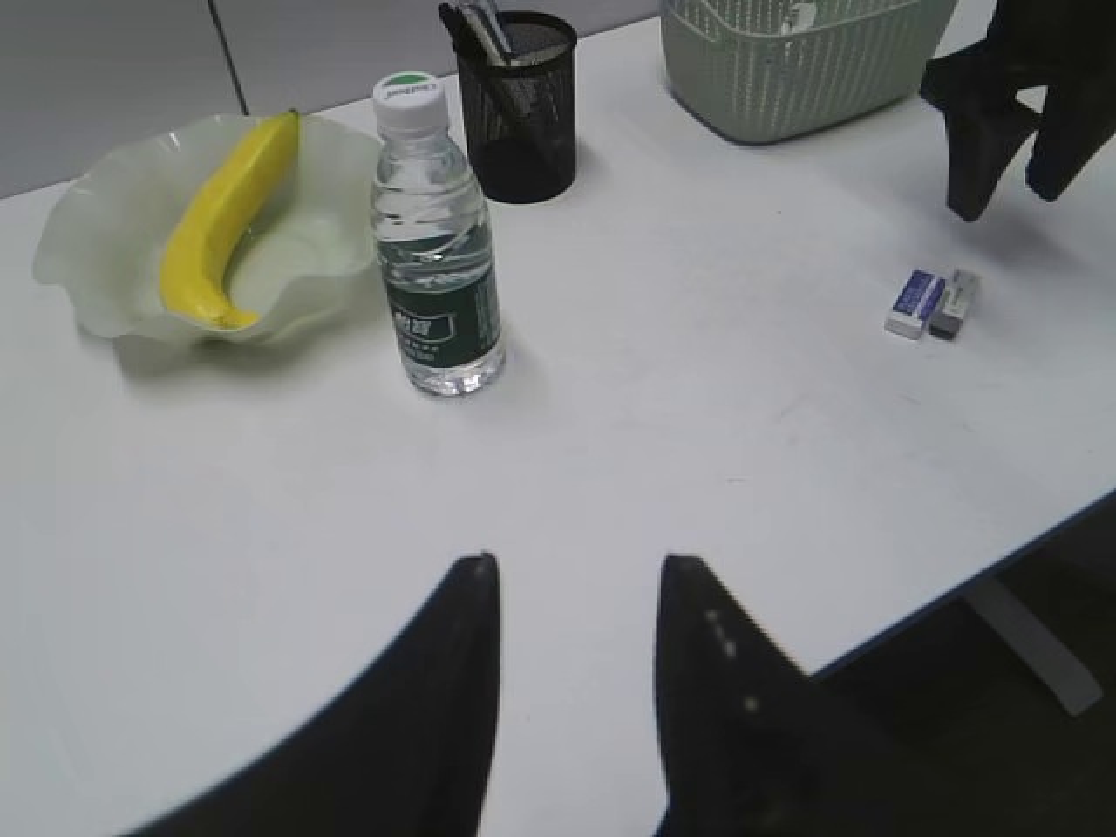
If the robot picked up the blue-and-white eraser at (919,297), it would carry it to the bottle by moving it to the left in the frame.
The horizontal direction the banana must move in the image to reach the bottle is right.
